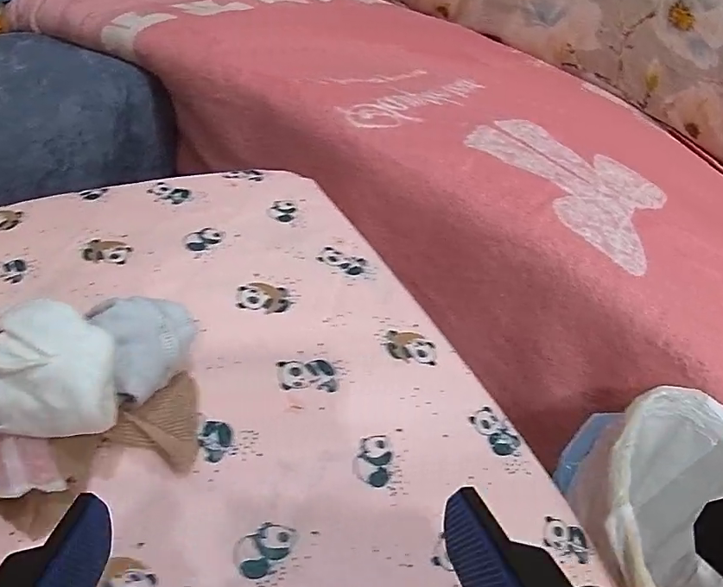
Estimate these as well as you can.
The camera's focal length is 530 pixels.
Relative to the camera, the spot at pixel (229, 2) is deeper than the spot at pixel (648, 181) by eleven centimetres.
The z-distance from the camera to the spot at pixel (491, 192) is forty-five centimetres.
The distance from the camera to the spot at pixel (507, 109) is sixty-four centimetres.
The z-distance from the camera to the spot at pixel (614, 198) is fifty-three centimetres.
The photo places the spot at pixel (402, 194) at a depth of forty-eight centimetres.
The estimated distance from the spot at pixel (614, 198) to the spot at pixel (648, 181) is fourteen centimetres.
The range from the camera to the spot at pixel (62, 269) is thirty-one centimetres.
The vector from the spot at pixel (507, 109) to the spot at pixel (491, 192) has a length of twenty-five centimetres.
